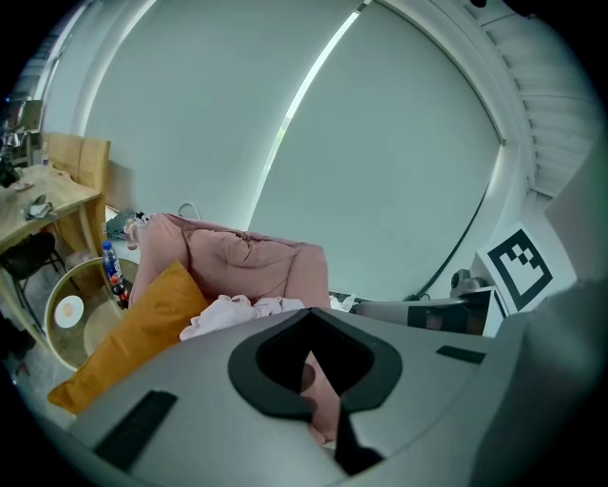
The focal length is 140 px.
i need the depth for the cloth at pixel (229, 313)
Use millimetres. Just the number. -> 297
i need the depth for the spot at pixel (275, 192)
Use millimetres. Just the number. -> 669
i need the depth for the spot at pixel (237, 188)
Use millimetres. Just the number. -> 706
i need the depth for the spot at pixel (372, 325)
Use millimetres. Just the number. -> 75
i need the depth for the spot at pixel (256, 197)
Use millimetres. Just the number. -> 696
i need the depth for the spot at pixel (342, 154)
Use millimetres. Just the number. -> 620
